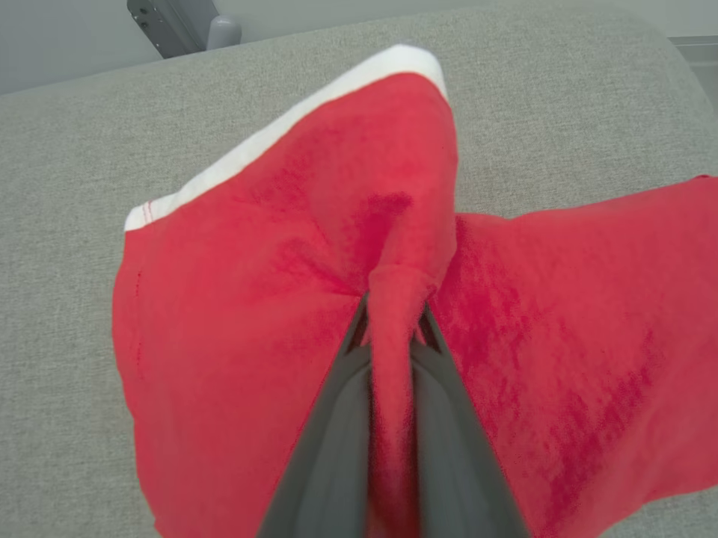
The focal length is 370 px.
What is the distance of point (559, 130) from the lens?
0.196 m

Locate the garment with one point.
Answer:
(236, 299)

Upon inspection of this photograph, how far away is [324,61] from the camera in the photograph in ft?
0.723

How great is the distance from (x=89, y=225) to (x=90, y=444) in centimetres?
11.0

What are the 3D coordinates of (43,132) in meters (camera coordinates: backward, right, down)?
(-0.217, -0.186, -0.081)

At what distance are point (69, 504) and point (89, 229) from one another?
133mm

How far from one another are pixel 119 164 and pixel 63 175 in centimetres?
3.2

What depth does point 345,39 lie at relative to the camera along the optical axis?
0.225 meters

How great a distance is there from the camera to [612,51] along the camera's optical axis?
20.2 cm

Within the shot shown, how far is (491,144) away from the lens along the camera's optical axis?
19.6cm

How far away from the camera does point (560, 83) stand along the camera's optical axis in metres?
0.203

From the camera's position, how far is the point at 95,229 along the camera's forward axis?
7.77 inches

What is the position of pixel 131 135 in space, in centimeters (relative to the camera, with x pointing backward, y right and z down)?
(-21.1, -13.0, -7.6)

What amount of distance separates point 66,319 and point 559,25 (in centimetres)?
32.1

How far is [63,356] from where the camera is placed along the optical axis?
0.182 meters
